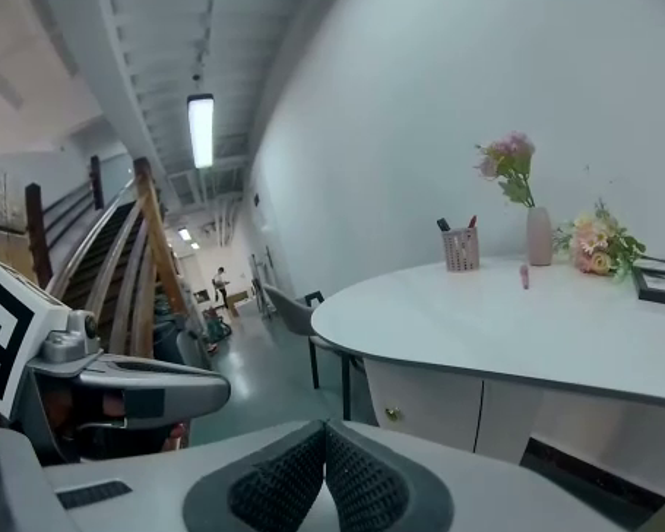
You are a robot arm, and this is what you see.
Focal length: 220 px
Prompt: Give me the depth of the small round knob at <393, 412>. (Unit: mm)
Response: 330 millimeters

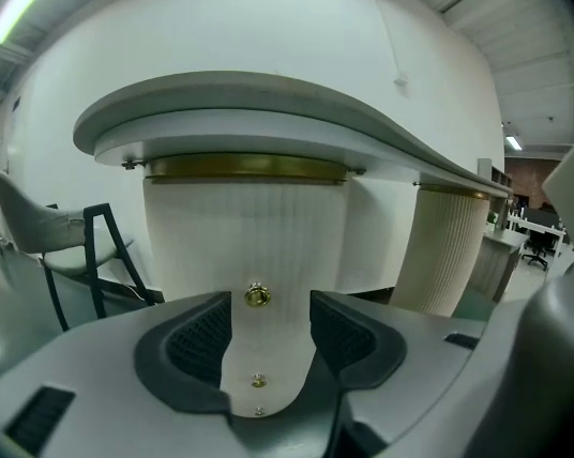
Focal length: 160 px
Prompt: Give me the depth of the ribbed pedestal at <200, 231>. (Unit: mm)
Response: 149 millimeters

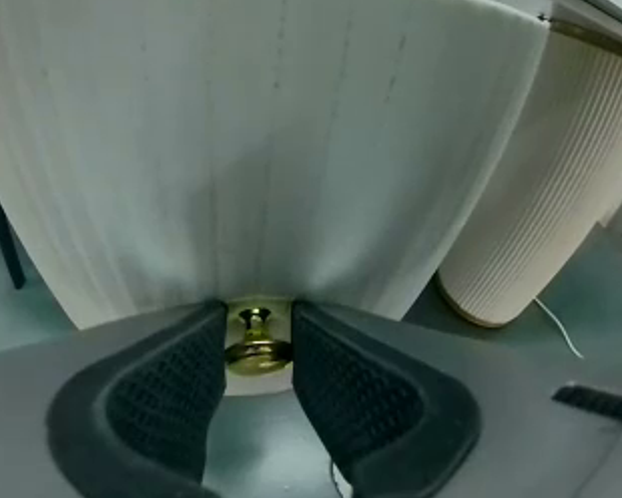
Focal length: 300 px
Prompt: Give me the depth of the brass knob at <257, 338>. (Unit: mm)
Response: 112 millimeters

